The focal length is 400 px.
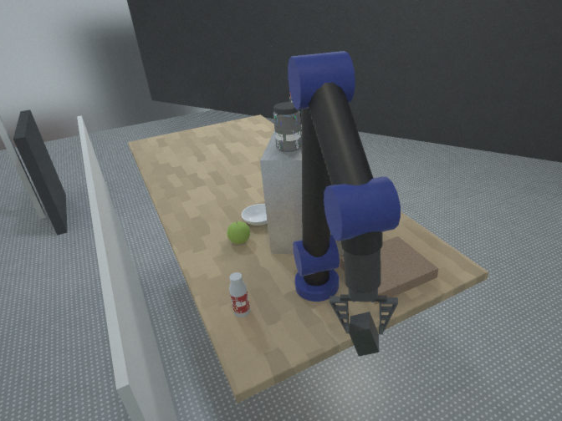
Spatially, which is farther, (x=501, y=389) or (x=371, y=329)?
(x=501, y=389)

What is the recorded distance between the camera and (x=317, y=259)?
1.014 m

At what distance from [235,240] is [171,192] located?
514 millimetres

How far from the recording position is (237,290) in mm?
1003

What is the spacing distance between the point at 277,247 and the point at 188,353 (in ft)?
3.665

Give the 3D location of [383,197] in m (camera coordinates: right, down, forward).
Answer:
(0.164, -0.021, 0.630)

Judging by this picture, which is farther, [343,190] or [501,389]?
[501,389]

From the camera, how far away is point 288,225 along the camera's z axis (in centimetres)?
120.1

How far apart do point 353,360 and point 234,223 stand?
3.472 feet

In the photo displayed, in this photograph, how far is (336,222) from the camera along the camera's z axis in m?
0.648

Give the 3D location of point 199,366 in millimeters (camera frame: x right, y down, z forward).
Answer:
(-398, 765, 1997)

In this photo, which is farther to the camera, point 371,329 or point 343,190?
point 371,329

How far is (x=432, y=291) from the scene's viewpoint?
1.064 metres

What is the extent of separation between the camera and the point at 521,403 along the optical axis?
1661mm

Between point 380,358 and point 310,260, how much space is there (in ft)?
3.832

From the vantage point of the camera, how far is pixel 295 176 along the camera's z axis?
110.9 centimetres

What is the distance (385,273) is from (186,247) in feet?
2.130

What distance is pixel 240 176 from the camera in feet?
5.740

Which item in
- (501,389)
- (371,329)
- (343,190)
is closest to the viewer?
(343,190)

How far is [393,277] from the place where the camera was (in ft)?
3.519

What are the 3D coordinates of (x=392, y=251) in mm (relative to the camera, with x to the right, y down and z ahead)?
(331, 123, 1168)

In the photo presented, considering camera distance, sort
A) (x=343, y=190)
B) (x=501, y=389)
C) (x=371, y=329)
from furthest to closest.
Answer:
(x=501, y=389) → (x=371, y=329) → (x=343, y=190)

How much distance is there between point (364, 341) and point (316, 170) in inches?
13.81
